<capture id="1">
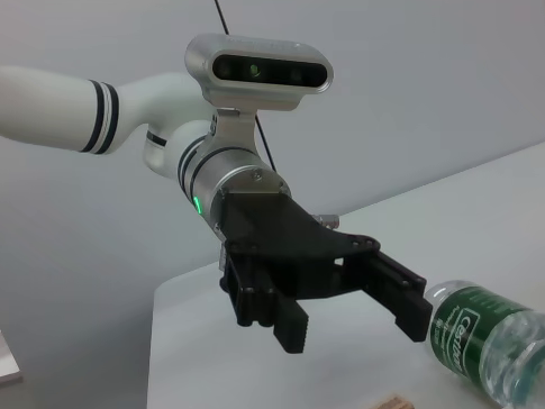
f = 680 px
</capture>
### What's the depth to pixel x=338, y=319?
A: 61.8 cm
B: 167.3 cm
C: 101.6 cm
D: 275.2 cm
A

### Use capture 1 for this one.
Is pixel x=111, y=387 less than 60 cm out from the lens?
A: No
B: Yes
A

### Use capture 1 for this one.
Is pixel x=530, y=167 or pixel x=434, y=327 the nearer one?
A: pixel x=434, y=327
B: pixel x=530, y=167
A

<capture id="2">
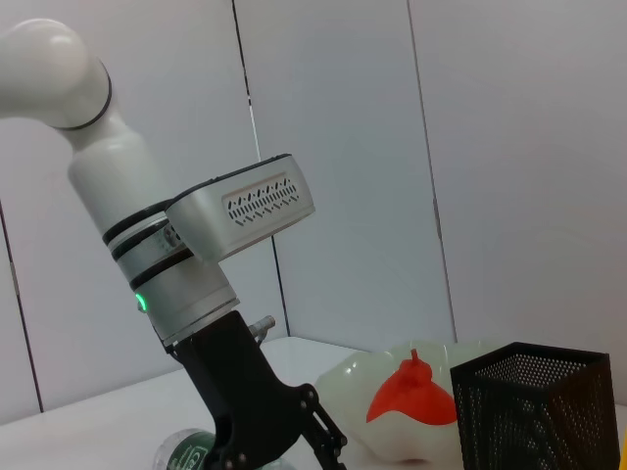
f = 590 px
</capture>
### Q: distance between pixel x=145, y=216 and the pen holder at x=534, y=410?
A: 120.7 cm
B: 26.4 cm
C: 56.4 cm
B

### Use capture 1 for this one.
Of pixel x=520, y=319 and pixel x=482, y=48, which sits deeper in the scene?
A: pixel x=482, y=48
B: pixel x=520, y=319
A

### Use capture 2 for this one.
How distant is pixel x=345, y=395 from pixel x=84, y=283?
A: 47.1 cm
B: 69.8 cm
A

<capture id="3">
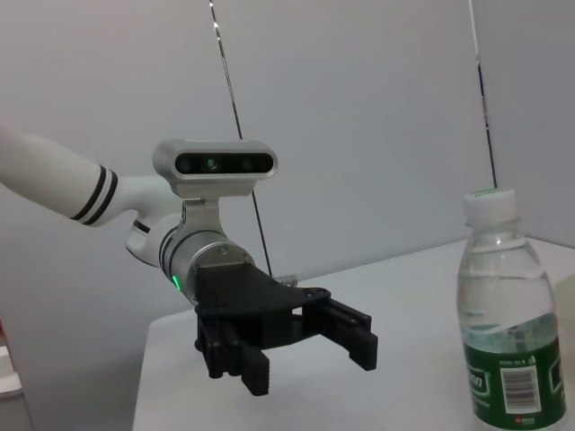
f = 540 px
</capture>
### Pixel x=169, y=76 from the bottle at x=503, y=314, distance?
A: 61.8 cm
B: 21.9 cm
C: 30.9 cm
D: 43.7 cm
A

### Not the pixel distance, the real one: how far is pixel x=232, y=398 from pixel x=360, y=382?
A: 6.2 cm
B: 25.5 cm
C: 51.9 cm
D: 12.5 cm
D

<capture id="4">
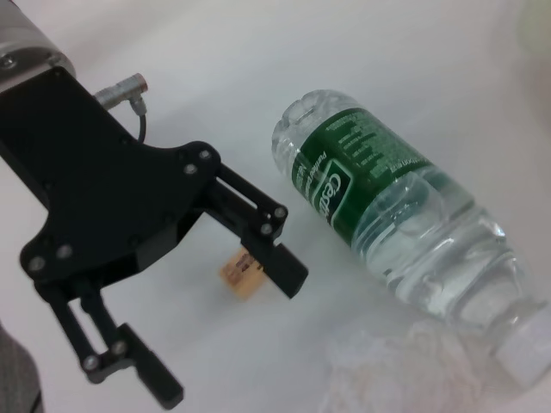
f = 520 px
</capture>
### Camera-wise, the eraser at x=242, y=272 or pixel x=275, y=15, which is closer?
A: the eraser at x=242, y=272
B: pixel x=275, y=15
A

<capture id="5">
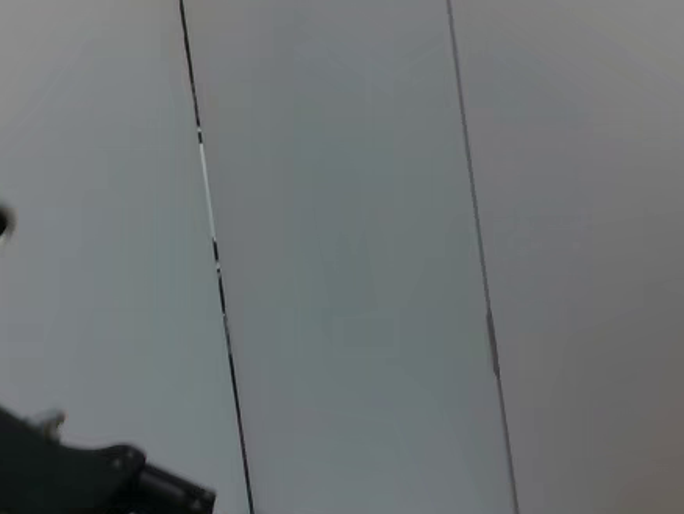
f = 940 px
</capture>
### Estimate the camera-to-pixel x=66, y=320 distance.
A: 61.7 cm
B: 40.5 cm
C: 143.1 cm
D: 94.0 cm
D

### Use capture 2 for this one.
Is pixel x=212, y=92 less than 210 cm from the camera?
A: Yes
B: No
A

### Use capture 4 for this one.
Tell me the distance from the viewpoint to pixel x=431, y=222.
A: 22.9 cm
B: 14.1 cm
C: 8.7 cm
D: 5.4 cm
A

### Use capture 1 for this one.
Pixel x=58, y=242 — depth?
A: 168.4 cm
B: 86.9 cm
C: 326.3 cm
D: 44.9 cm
B

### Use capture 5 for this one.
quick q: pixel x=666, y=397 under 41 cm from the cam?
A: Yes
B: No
B

